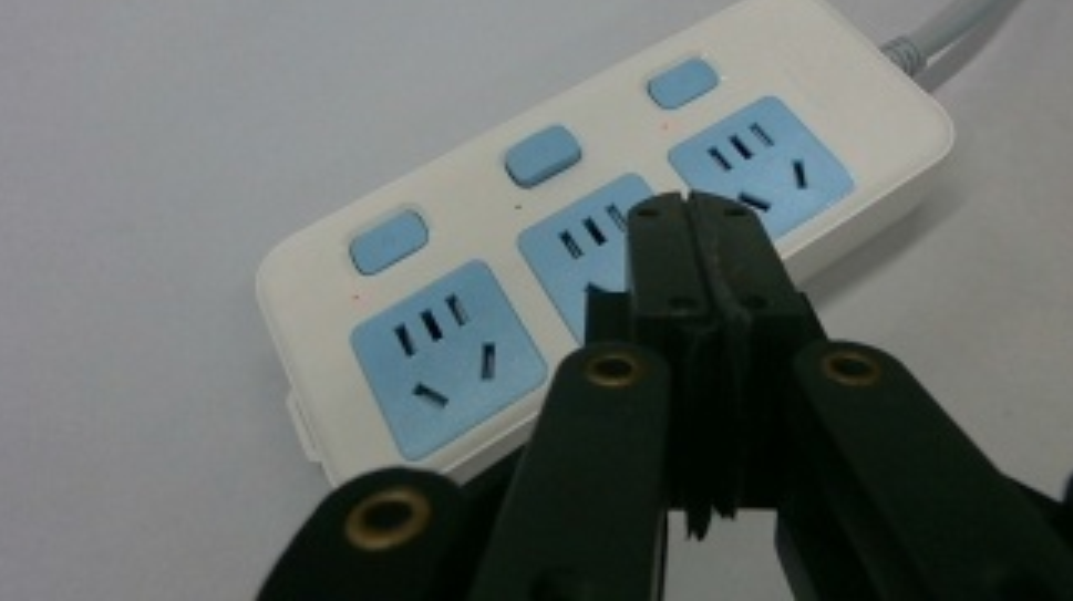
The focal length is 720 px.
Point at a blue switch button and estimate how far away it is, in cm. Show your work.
Location: (546, 151)
Edge pixels: (508, 172), (574, 139)
Span in the image = sqrt((574 - 508)^2 + (172 - 139)^2) = 74 px
Real span ≈ 1.8 cm
Distance = focal length * real span / span in the image = 720 * 1.8 / 74 = 17.5 cm
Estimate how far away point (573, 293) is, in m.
0.161
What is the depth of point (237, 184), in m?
0.216
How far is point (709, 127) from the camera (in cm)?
18.2
